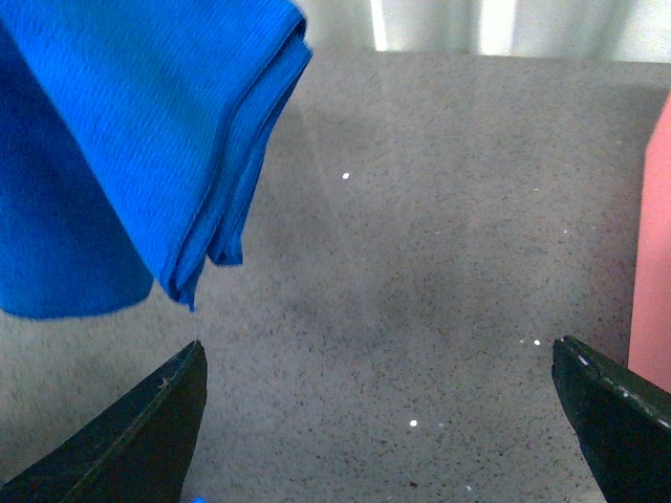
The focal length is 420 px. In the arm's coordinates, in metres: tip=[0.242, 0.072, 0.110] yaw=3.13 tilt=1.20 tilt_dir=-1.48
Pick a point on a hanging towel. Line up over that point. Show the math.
Hanging towel: pixel (137, 137)
Where the gripper would land: (424, 495)
Error right in the picture ≈ -0.082 m
Error up in the picture ≈ 0.086 m
Picture right, in the arm's axes = (cos(yaw), sin(yaw)) = (cos(3.13), sin(3.13)) = (-1.000, 0.012)
Picture up, in the arm's axes = (-sin(yaw), cos(yaw)) = (-0.012, -1.000)
Move = error right * picture right + error up * picture up = -0.082 * (-1.000, 0.012) + 0.086 * (-0.012, -1.000) = (0.081, -0.087) m
Goal = tip + move = (0.242, 0.072) + (0.081, -0.087) = (0.323, -0.015) m
Distance to move = sqrt(0.081^2 + (-0.087)^2) = 0.119 m
Lined up before moving (within 0.02 m)? 0.119 >= 0.02, so no
